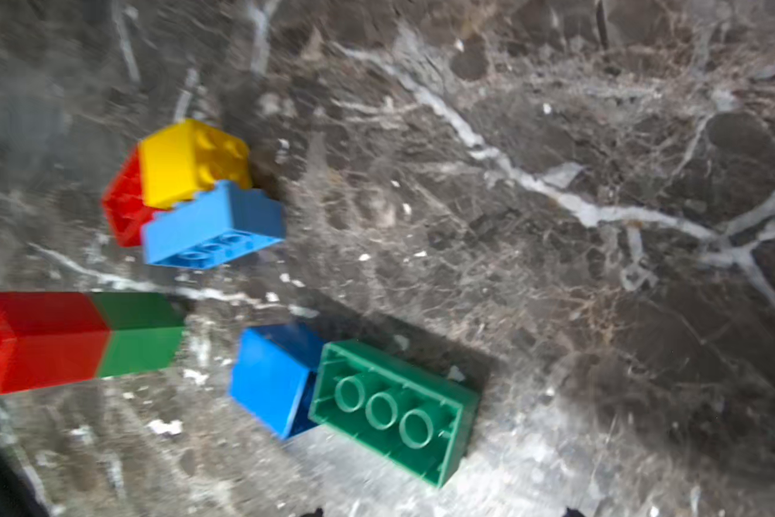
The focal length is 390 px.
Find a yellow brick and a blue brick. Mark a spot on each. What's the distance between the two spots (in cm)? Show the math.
Yellow brick: pixel (190, 156), depth ≈ 18.6 cm
Blue brick: pixel (229, 222), depth ≈ 17.6 cm
Difference across the image ≈ 3.9 cm
Depth difference = 18.6 − 17.6 = 1.0 cm
Total distance = √(difference across the image² + depth difference²) = √(3.9² + 1.0²) = 4.0 cm
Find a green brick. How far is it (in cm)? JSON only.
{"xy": [143, 319], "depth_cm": 22.2}
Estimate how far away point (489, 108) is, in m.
0.16
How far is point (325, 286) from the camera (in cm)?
19.4
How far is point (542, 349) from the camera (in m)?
0.15
